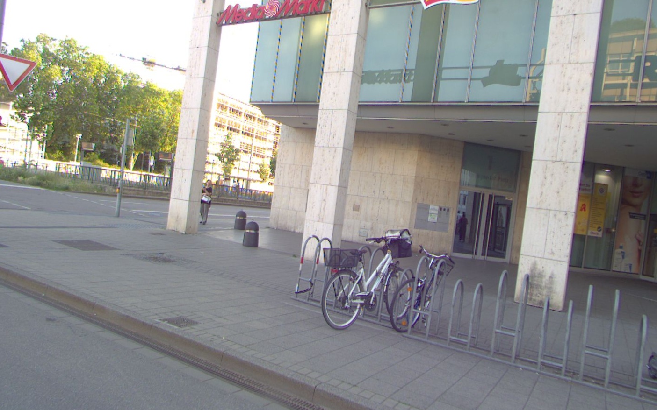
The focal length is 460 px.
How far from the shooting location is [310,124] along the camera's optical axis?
58.2 feet

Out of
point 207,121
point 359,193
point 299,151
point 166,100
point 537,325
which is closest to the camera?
point 537,325

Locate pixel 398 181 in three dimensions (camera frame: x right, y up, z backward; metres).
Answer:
(2.59, 0.83, -17.14)

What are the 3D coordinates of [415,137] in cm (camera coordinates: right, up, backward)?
(318, 238, -1694)

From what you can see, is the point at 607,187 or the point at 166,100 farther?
the point at 166,100

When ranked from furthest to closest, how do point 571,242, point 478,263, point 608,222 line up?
point 608,222, point 478,263, point 571,242

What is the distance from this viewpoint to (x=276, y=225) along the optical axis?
19.4 metres

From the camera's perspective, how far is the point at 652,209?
1872cm

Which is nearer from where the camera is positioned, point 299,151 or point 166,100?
point 299,151

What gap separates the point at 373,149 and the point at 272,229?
534cm

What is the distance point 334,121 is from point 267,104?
19.8ft

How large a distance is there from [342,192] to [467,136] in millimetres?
6595

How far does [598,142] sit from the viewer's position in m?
14.2

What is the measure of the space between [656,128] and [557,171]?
4668mm

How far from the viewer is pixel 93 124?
255ft

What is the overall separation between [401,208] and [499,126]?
15.4 feet

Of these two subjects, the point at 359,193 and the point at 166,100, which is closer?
the point at 359,193

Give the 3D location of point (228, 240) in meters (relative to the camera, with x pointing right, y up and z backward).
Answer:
(-3.07, -1.05, -14.01)

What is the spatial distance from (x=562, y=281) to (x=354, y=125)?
577 centimetres

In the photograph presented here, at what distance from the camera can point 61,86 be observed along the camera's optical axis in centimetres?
7101

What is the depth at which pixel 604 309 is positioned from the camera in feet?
32.2

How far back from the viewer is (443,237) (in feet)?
56.3

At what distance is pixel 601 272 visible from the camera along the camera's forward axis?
60.3 ft
